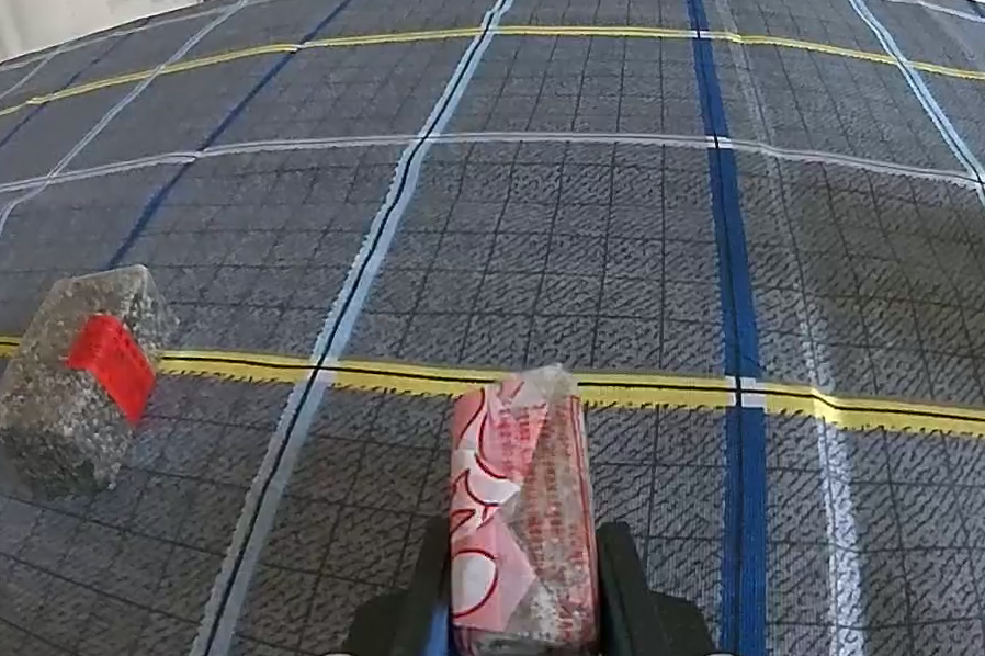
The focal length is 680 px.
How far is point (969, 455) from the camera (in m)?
0.133
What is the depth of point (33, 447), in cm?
13.4
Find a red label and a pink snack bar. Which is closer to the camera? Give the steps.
Red label: pixel (108, 350), depth ≈ 14.9 cm
Pink snack bar: pixel (522, 488), depth ≈ 10.6 cm
Compare the depths: 10.6 < 14.9
Closer to the camera: pink snack bar
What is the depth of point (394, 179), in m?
0.222
